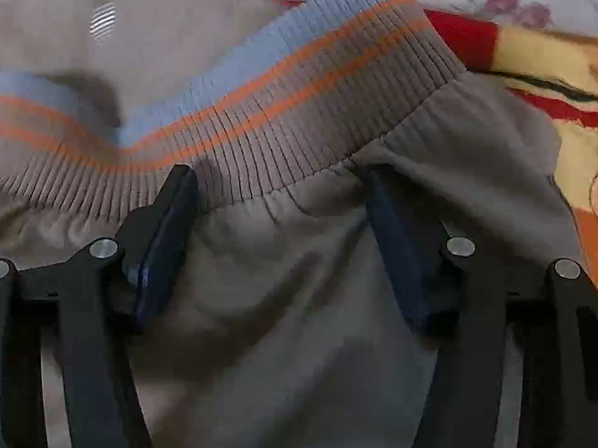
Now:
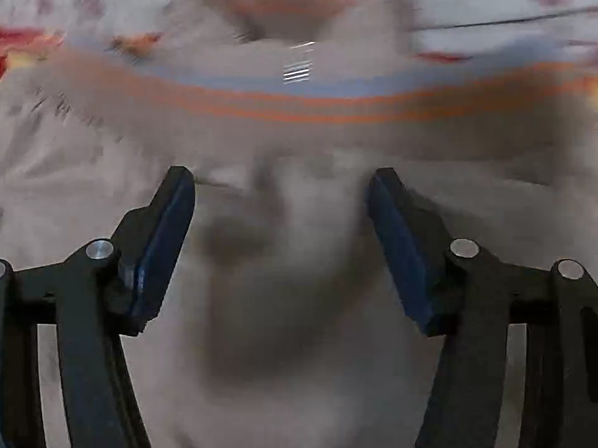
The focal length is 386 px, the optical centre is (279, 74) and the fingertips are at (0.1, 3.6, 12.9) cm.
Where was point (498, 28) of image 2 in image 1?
out of view
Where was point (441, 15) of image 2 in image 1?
out of view
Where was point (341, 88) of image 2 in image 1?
[145, 38]
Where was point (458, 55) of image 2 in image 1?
out of view
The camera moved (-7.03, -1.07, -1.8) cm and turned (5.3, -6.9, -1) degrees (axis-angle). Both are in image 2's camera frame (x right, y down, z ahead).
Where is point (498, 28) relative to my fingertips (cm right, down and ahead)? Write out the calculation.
Match in image 1: out of view, so can't triangulate
Depth by eye ≈ 20.9 cm
Right of the camera ≈ 13.5 cm
Down from the camera ≈ -2.8 cm
From the fingertips = (right, down, depth) - fingertips = (13.5, -2.8, 20.9) - (0.1, 3.6, 12.9) = (13.4, -6.4, 8.0) cm
If I closed now, would that point be between the fingertips? no
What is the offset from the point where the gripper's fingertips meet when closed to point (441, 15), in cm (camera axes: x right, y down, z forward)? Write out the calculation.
Match in image 1: out of view, so can't triangulate
Depth by eye ≈ 21.7 cm
Right of the camera ≈ 9.8 cm
Down from the camera ≈ -3.6 cm
From the fingertips = (right, down, depth) - fingertips = (9.8, -3.6, 21.7) - (0.1, 3.6, 12.9) = (9.7, -7.2, 8.8) cm
If I closed now, would that point be between the fingertips? no
